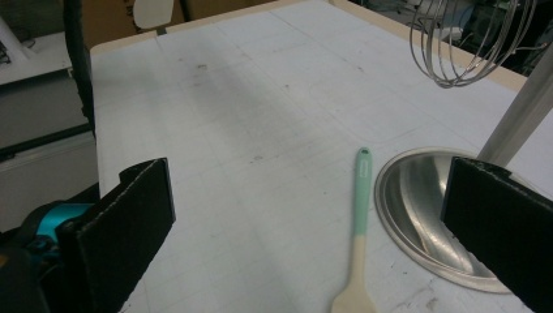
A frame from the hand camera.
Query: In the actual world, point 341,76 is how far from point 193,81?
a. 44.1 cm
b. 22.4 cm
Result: b.
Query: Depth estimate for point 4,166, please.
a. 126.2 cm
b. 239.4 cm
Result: a.
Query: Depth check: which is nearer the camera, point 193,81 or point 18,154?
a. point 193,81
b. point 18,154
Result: a.
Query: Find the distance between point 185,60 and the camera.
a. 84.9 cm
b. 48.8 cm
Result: b.
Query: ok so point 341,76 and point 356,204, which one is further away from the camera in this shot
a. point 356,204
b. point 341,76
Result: b.
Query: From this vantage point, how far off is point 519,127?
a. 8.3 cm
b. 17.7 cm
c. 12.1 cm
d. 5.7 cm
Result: b.
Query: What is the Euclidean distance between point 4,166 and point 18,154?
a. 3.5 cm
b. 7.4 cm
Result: b.
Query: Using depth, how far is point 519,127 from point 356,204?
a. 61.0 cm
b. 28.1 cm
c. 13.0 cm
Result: c.
